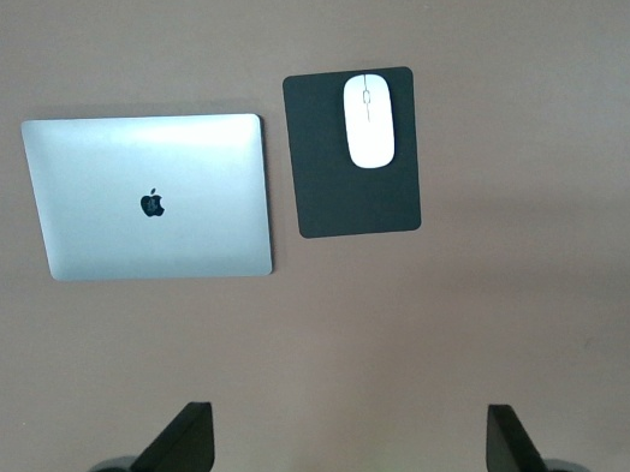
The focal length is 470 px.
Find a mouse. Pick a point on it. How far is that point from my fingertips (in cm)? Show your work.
Where the fingertips would meet: at (349, 428), depth ≈ 16.4 cm
Mouse: at (369, 120), depth ≈ 58.2 cm
Ahead = object depth - fingertip depth = 58.2 - 16.4 = 41.8 cm
Right of the fingertips ≈ -0.1 cm
Down from the fingertips ≈ -22.7 cm
Distance = sqrt(ahead^2 + right^2 + down^2) = sqrt(41.8^2 + (-0.1)^2 + (-22.7)^2) = 47.6 cm
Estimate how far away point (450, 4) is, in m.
0.565
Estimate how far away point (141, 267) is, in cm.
63.3
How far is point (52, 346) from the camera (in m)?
0.662
